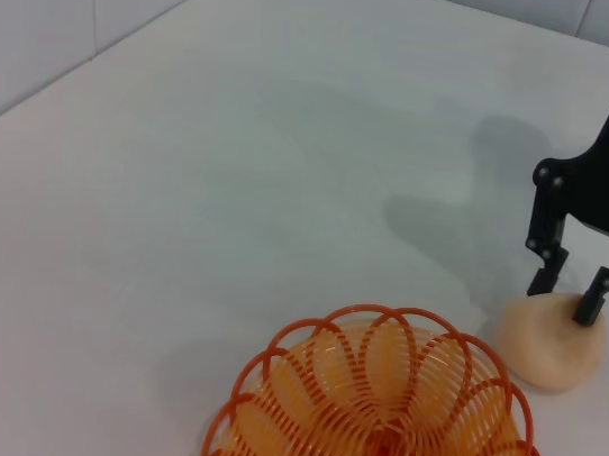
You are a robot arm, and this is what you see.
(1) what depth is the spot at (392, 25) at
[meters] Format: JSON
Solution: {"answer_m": 0.736}
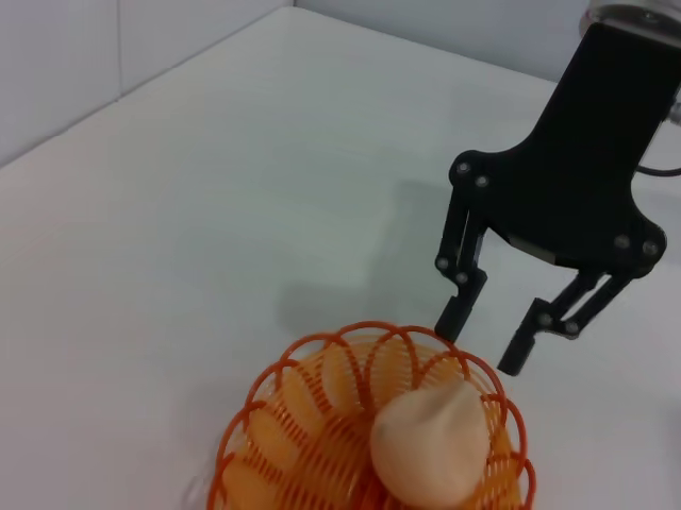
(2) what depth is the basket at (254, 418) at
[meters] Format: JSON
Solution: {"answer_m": 0.301}
